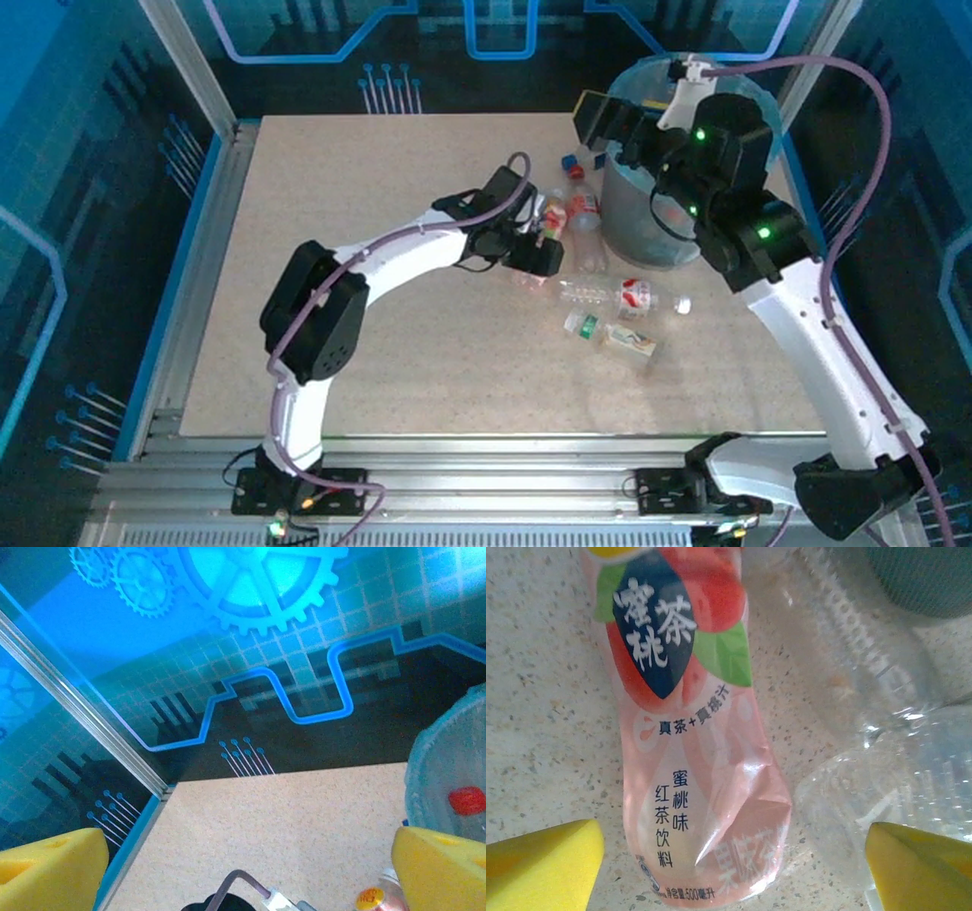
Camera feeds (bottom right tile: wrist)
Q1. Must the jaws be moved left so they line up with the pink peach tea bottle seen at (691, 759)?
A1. Yes.

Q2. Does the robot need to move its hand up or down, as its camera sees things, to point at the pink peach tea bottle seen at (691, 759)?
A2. Nudge it up.

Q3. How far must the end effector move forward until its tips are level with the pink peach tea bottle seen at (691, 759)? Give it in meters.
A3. 0.021m forward.

